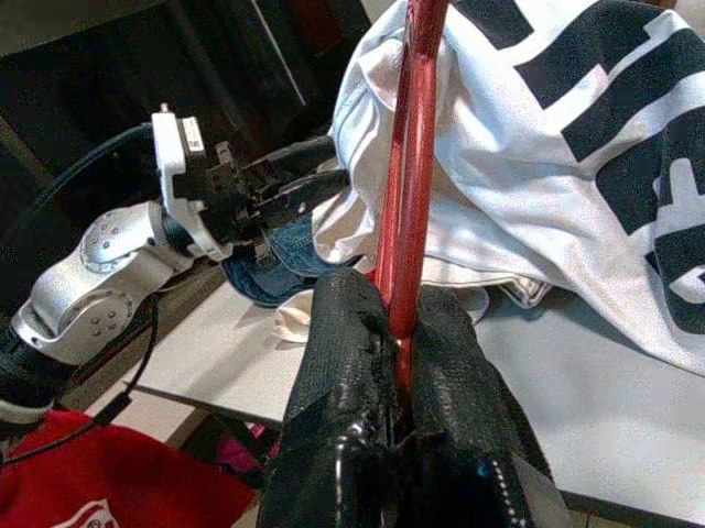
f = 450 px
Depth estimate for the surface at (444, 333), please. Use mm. Looks like 72 mm.
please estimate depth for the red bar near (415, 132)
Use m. Depth: 0.072 m.
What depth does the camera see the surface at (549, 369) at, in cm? It's about 26.8 cm away.
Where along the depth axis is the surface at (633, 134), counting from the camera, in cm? That's 23.6 cm.
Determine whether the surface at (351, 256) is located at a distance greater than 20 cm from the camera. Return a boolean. true
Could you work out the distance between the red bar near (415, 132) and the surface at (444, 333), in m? They're about 0.033 m apart.
